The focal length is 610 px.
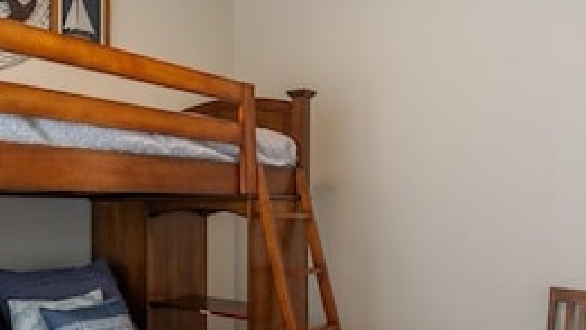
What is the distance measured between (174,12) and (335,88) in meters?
1.06

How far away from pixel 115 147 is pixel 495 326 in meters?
2.20

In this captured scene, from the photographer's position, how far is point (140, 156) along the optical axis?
1891 mm

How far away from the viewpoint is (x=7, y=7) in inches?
107

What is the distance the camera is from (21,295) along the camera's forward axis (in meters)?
2.28

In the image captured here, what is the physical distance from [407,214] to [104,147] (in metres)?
2.07

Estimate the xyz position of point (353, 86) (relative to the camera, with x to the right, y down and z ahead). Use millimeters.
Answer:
(309, -435, 3659)

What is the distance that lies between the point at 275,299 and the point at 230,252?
4.75 ft

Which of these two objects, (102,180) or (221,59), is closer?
(102,180)

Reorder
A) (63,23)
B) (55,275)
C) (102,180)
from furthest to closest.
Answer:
(63,23), (55,275), (102,180)

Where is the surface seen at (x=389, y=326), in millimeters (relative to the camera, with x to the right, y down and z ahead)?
(498, 887, 3439)

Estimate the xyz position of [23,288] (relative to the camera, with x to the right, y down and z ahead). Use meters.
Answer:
(-1.09, 0.50, 2.31)

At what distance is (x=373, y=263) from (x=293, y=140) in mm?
1018

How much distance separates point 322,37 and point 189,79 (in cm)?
184

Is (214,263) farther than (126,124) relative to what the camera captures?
Yes

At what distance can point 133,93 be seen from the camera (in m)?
3.39

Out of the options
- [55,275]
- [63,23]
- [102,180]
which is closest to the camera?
[102,180]

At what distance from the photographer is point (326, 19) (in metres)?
3.79

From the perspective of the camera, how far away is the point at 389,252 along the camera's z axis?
348 centimetres

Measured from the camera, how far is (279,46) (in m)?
3.97

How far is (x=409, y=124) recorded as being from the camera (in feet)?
11.4

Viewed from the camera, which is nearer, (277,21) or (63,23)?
(63,23)

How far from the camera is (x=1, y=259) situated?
2.62 meters
